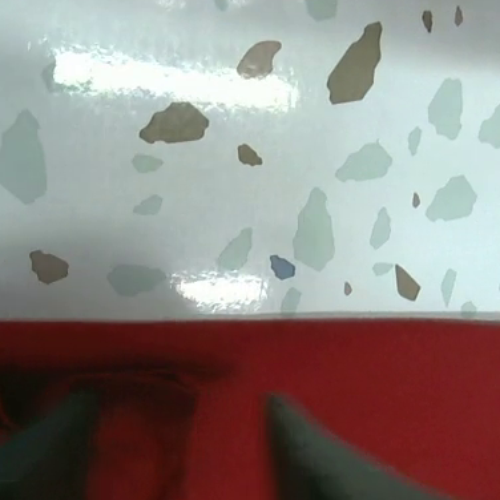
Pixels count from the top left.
The side-to-side move that centers the gripper on the fabric at (494, 415) is 138 millimetres to the right.
The distance from the camera to the fabric at (494, 415) is 231 millimetres.
